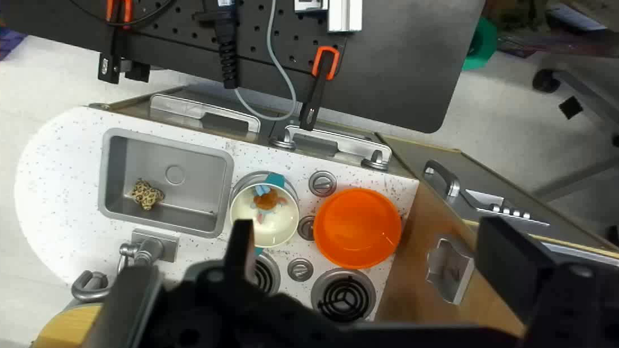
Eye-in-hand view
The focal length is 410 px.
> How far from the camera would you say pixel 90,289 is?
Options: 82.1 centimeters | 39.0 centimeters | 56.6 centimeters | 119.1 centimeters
82.1 centimeters
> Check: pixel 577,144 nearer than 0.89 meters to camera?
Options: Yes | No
No
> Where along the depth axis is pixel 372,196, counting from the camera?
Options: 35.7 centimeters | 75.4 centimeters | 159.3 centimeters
75.4 centimeters
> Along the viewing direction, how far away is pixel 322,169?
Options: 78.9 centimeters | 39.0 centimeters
78.9 centimeters
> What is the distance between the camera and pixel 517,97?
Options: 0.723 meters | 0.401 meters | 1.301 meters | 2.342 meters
1.301 meters
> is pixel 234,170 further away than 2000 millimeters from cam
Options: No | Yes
No
